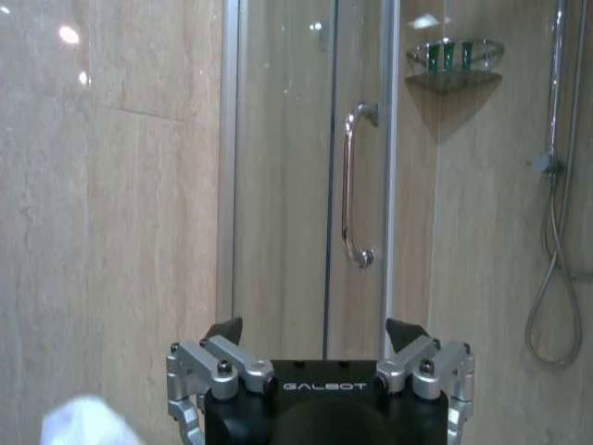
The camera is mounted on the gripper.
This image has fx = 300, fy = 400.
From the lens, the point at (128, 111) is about 60.0 cm away.
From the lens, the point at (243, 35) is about 68.3 cm away.
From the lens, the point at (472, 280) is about 102.6 cm away.
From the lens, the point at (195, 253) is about 68.3 cm away.
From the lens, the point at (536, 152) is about 88.7 cm away.
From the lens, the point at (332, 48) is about 40.2 cm away.
